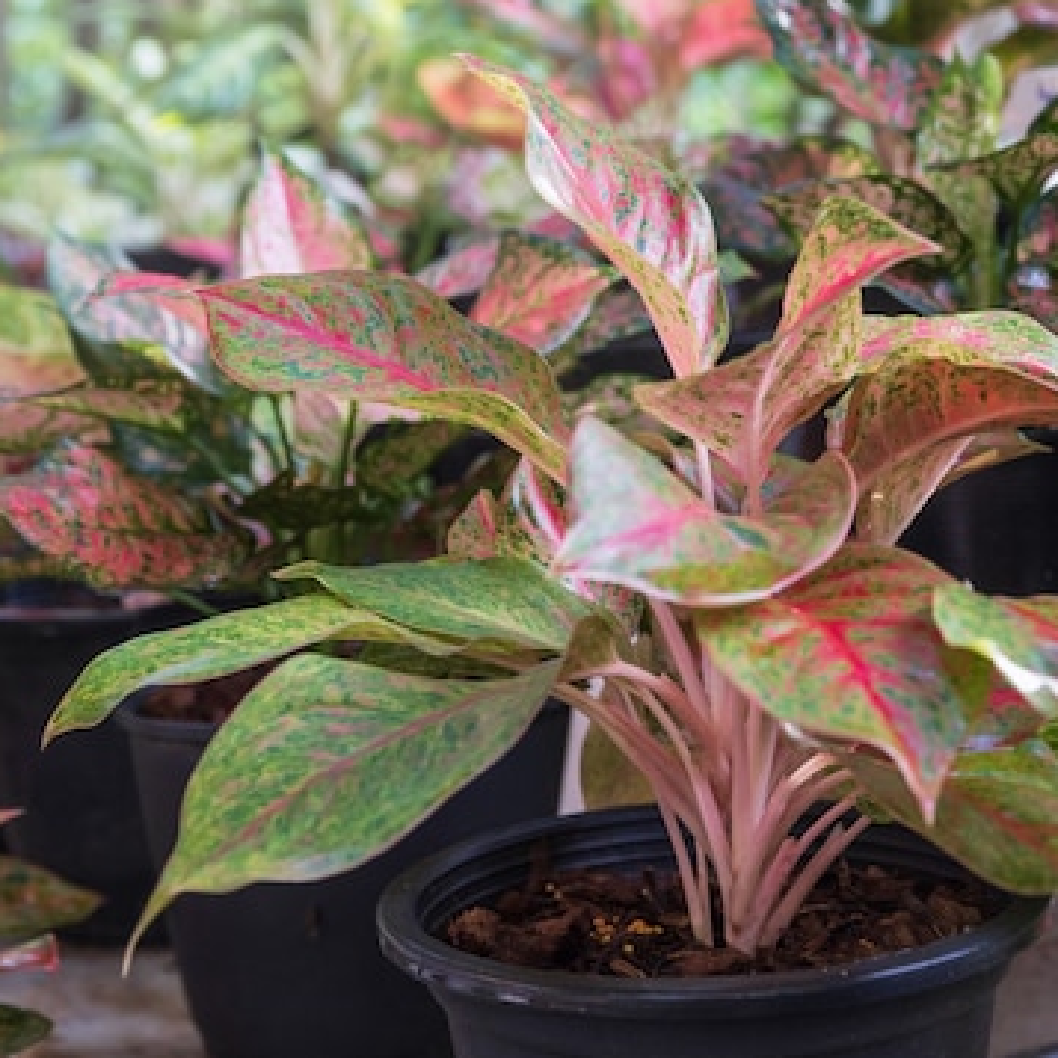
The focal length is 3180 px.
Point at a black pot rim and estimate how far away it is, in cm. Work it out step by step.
Location: (671, 991)
Endpoints: (380, 920), (1020, 949)
Span in pixels = √((1020 - 380)² + (949 - 920)²) = 641 px
True span ≈ 20.1 cm
Depth = focal length × true span / span in pixels = 3180 × 20.1 / 641 = 99.7 cm
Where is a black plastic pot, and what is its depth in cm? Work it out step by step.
Location: (69, 766)
Endpoints: (16, 582), (114, 940)
Span in pixels = √((114 - 16)² + (940 - 582)²) = 371 px
True span ≈ 19.6 cm
Depth = focal length × true span / span in pixels = 3180 × 19.6 / 371 = 168.0 cm
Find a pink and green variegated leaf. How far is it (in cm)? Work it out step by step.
Location: (336, 769)
Endpoints: (137, 929), (558, 665)
Span in pixels = √((558 - 137)² + (929 - 665)²) = 497 px
True span ≈ 15.4 cm
Depth = focal length × true span / span in pixels = 3180 × 15.4 / 497 = 98.5 cm
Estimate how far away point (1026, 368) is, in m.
0.998
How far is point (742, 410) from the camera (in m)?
1.043
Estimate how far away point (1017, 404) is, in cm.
102.0
